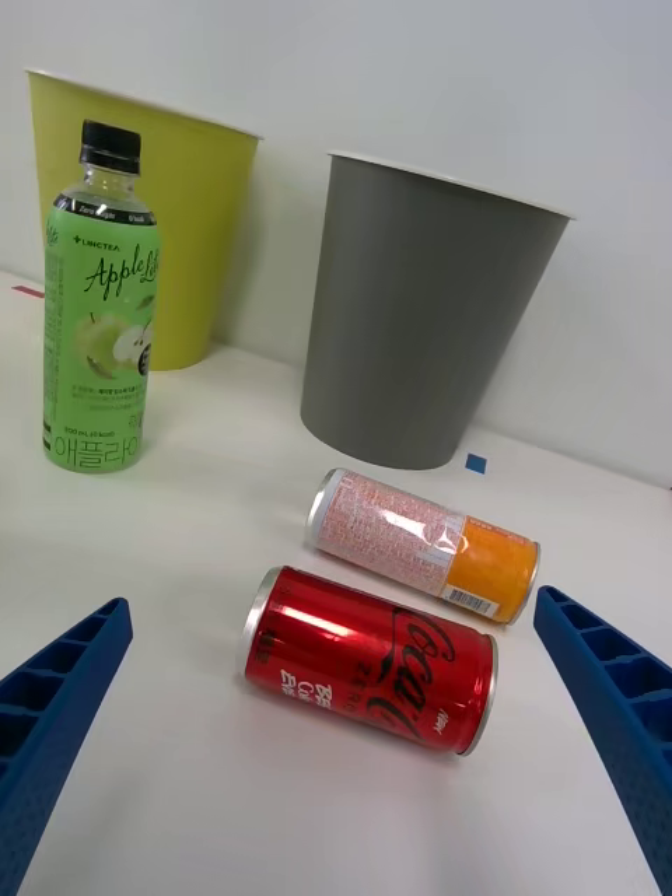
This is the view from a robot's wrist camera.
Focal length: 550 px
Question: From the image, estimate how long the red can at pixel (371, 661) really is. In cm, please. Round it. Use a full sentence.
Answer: The actual length of the red can at pixel (371, 661) is close to 11cm.

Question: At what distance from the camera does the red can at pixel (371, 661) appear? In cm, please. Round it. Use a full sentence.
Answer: The red can at pixel (371, 661) lies at roughly 22cm from the camera.

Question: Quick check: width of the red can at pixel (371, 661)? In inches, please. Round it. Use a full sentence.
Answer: In reality, the red can at pixel (371, 661) is 2in wide.

